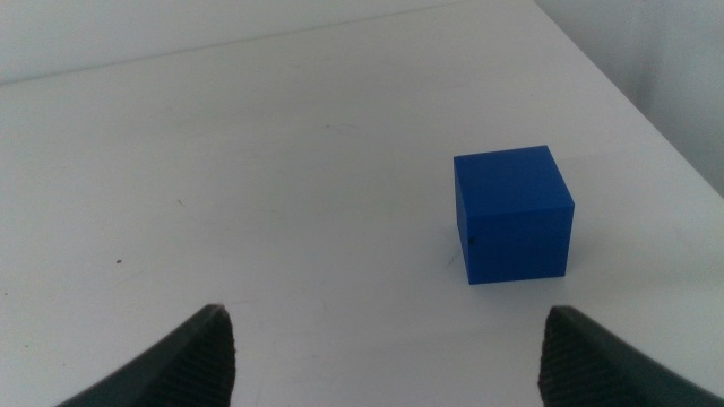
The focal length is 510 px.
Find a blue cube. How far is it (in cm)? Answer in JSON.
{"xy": [511, 213], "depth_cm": 24.4}
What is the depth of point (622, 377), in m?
0.09
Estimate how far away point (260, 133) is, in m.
0.43
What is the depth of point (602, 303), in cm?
25.6
